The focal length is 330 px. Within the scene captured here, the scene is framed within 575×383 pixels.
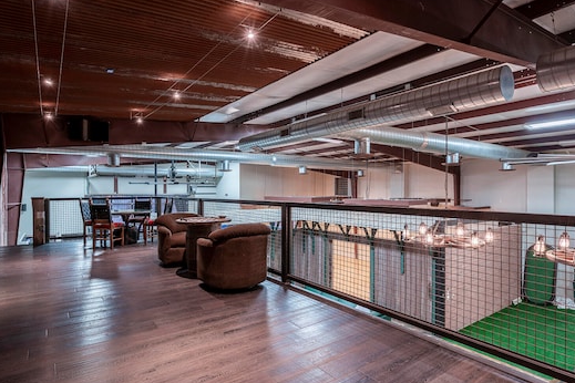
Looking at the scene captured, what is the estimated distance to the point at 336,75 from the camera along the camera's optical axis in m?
4.50

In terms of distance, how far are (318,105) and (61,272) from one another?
4861 mm

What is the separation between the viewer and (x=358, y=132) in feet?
19.5

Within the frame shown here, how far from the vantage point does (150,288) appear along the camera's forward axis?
3.96 meters

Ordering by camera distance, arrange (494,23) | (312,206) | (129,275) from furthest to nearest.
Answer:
1. (129,275)
2. (312,206)
3. (494,23)

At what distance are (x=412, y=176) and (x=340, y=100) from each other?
829 cm

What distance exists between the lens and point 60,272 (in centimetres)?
483

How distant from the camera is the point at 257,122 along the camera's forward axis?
7682 millimetres

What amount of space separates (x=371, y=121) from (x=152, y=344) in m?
3.75

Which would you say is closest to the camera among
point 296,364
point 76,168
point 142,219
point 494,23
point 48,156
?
point 296,364

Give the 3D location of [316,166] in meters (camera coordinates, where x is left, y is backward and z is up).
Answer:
(-0.99, -11.30, 0.85)

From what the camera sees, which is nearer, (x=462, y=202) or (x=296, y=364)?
(x=296, y=364)

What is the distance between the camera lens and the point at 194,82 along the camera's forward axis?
4.29m

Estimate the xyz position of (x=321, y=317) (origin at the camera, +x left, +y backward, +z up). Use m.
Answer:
(-0.31, -2.97, -1.12)

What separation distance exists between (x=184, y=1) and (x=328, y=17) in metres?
1.16

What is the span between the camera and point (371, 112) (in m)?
4.59

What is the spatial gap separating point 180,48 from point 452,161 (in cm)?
594

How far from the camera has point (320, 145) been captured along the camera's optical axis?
10219 millimetres

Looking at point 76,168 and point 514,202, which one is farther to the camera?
point 76,168

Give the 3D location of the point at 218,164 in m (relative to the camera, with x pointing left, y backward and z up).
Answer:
(2.47, -12.17, 0.98)

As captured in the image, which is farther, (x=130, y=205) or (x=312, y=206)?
(x=130, y=205)

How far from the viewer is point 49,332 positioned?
278 centimetres

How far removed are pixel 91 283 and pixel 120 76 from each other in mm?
2569
